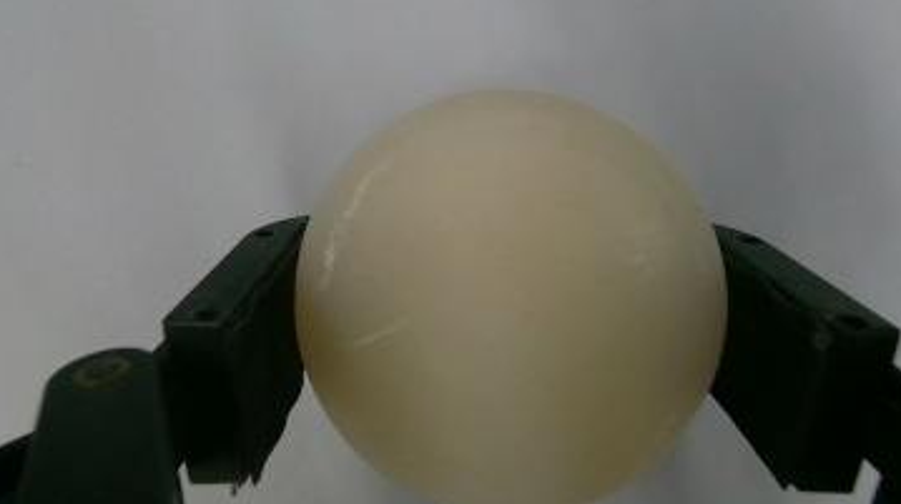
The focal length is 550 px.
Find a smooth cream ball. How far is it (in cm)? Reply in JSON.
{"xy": [513, 277], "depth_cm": 6.5}
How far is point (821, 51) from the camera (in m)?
0.109
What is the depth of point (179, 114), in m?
0.113
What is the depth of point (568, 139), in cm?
6.6
